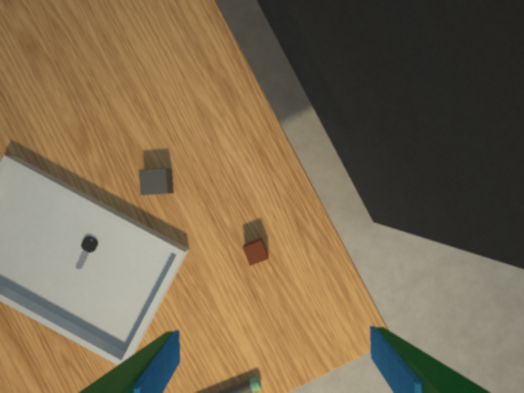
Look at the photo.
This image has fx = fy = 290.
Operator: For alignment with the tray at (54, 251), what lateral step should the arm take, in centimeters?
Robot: It's 27.6 cm to the left.
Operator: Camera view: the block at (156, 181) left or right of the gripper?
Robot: Left, that's it.
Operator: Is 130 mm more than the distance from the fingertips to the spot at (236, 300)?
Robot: no
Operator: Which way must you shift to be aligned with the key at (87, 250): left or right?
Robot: Left!
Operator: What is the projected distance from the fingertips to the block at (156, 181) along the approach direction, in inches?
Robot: Still 9.0 in.
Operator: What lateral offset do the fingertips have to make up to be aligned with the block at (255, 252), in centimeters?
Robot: About 1.9 cm to the left.
